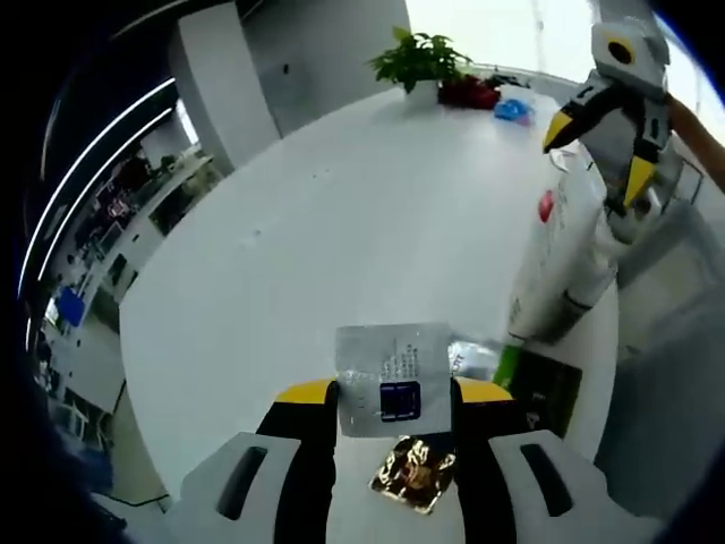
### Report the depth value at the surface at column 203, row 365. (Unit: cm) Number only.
25.8

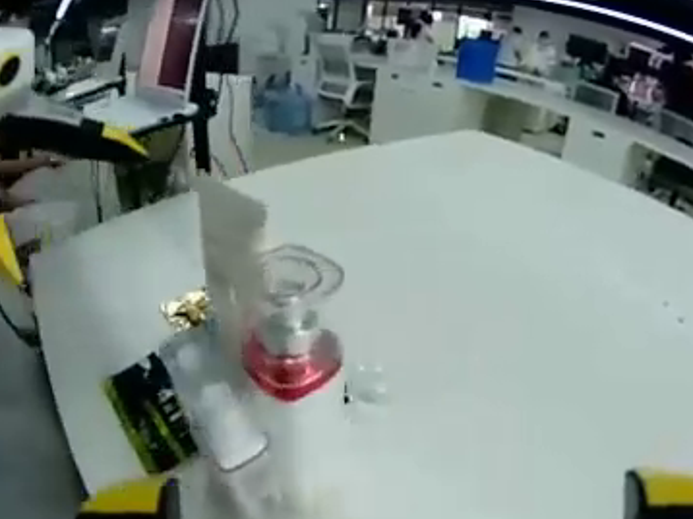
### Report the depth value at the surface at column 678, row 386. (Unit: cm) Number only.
29.5

